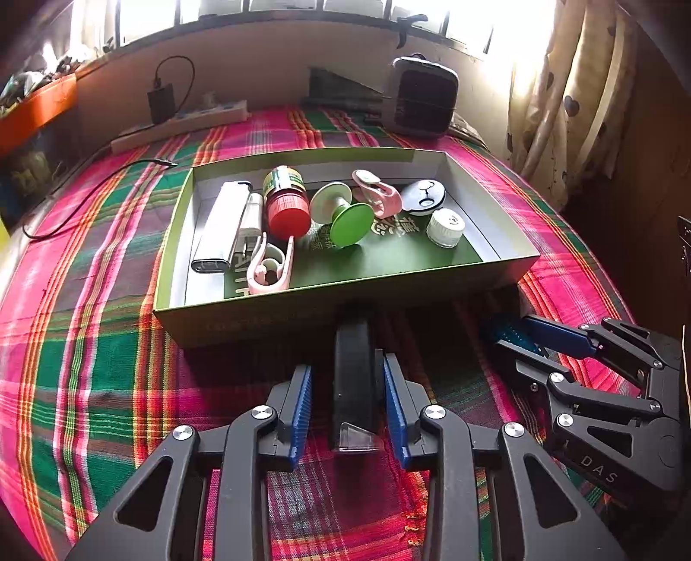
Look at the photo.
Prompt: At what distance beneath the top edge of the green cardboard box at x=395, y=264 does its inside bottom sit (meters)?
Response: 0.03 meters

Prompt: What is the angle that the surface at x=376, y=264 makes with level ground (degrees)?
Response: 1°

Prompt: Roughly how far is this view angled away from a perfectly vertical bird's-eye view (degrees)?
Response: 40°

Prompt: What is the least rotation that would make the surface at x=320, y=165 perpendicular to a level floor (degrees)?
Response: 11°

